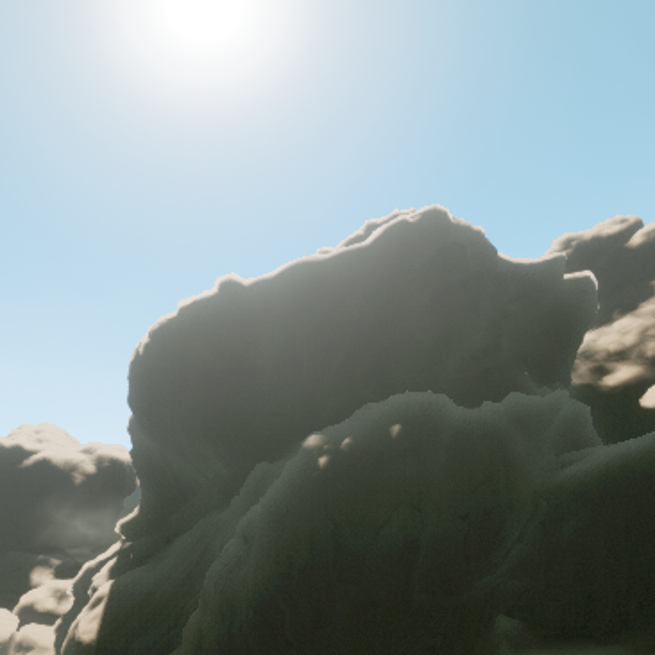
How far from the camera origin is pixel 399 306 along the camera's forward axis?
49.6 m

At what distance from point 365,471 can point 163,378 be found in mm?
30699

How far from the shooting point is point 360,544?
1102 inches

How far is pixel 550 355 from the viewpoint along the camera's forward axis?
59849 millimetres

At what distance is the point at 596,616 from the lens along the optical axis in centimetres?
2537

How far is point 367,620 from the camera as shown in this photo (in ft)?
91.4

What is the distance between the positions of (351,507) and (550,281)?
41.9 m

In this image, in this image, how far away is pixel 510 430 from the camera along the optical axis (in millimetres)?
31553

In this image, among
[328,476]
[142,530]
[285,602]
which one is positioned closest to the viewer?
[285,602]

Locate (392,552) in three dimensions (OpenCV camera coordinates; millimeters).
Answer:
(3467, 11999, 28855)

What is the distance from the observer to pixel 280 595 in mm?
26501

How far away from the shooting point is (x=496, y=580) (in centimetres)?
2932

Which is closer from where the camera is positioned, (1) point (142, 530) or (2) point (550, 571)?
(2) point (550, 571)

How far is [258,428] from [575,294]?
37.3m

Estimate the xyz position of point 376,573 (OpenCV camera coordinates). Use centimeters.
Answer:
(259, 1304, 2849)

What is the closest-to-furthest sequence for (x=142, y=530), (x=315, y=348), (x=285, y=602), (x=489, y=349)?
(x=285, y=602)
(x=315, y=348)
(x=489, y=349)
(x=142, y=530)

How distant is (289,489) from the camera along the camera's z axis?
30350 millimetres

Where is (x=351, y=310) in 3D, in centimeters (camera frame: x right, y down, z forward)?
(209, -112, 4959)

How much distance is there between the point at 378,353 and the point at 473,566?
22328mm

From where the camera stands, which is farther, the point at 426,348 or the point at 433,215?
the point at 433,215

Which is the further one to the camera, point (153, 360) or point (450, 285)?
point (153, 360)

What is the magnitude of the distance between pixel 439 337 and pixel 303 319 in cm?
1220

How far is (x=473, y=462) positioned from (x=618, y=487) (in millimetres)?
7796
